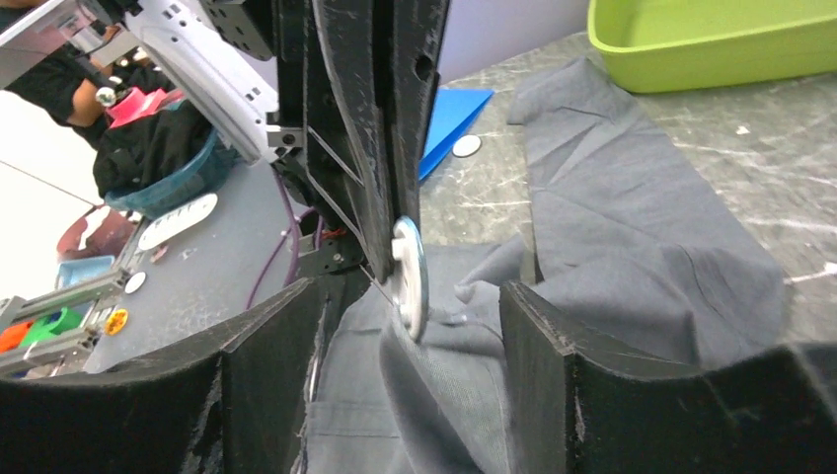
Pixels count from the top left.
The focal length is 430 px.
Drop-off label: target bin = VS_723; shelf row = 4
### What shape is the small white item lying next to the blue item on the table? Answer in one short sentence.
It is round and flat, like a disc.

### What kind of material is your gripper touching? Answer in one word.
Fabric

### How far in front of the end effector tip, along its axis, is the shirt at pixel (632, 238) (centimetres)? Leave out the unit.
18.6

### Do I correct left or right to get aligned with the shirt at pixel (632, 238)?
right

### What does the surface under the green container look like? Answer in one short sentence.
It is a grey surface with pale, marble-like streaks.

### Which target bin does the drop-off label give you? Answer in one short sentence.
The target bin is VS_723.

